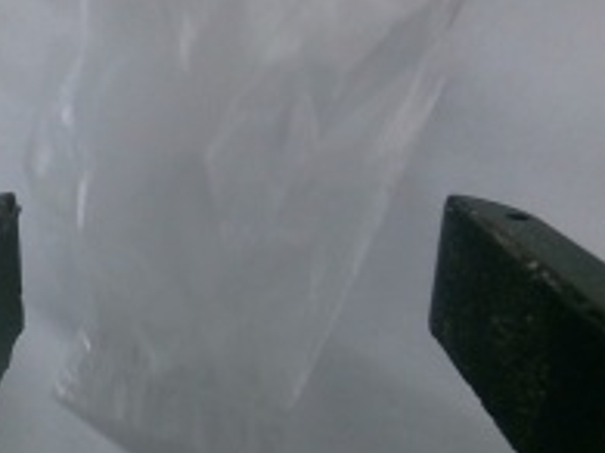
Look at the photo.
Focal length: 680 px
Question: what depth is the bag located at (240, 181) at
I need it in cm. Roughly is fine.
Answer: Its depth is about 15 cm.

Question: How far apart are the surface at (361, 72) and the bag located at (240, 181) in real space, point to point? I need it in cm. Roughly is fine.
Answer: That's roughly 4 cm.

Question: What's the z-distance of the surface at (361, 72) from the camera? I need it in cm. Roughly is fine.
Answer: I'd say 17 cm.

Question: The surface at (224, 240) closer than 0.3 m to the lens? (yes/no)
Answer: Yes

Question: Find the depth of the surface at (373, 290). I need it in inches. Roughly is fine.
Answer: The depth is 6 in.

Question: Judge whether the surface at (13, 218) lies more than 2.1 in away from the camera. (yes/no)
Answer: Yes

